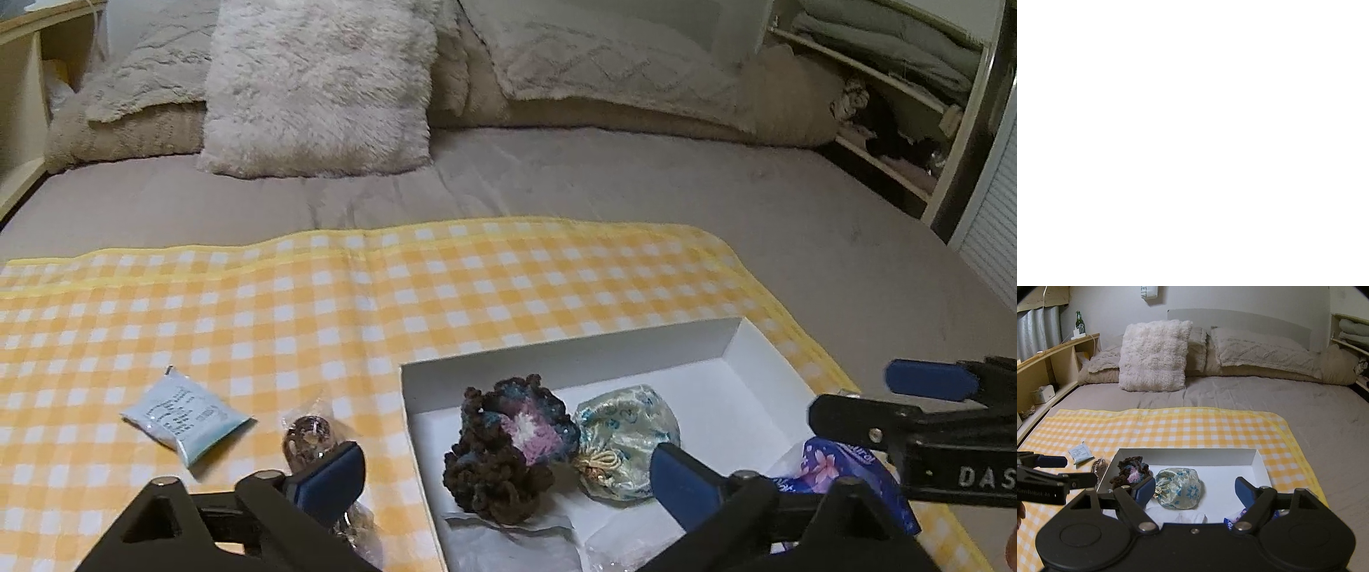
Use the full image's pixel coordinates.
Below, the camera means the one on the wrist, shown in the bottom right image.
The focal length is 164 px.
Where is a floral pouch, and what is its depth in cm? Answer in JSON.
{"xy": [1179, 487], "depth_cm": 28.1}
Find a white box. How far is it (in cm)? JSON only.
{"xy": [1260, 464], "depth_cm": 32.0}
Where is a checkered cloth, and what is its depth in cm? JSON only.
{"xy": [1171, 429], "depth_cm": 48.6}
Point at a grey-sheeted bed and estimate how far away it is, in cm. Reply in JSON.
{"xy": [1237, 400], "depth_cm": 62.6}
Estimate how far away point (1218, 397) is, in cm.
65.3
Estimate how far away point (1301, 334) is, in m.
0.941
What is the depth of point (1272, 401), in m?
0.627
